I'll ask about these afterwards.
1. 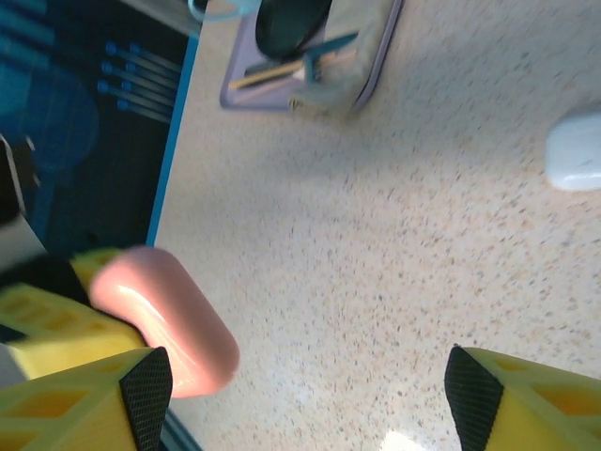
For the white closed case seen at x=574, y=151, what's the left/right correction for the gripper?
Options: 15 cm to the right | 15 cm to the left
15 cm to the right
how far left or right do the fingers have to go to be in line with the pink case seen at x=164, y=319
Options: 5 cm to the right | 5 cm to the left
5 cm to the left
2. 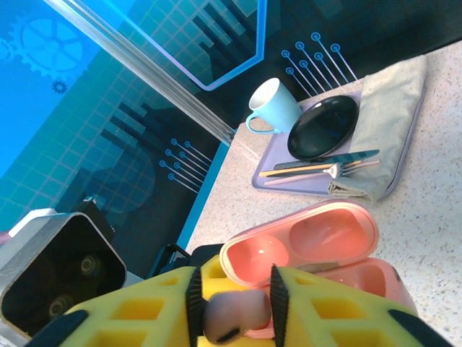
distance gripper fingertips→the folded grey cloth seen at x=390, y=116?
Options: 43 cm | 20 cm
43 cm
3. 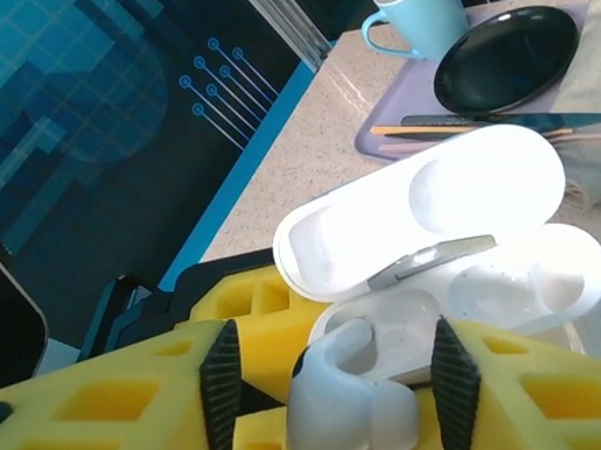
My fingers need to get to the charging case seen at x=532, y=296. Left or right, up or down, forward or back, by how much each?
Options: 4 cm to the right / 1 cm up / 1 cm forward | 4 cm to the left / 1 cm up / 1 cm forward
4 cm to the right / 1 cm up / 1 cm forward
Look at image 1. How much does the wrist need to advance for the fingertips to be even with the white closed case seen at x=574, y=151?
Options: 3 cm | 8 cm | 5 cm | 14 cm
14 cm
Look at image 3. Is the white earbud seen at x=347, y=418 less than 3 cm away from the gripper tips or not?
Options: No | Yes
Yes
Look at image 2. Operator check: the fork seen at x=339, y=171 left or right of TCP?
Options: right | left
right
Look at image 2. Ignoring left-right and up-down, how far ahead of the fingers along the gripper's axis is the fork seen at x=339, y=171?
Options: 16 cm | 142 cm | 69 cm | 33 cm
33 cm
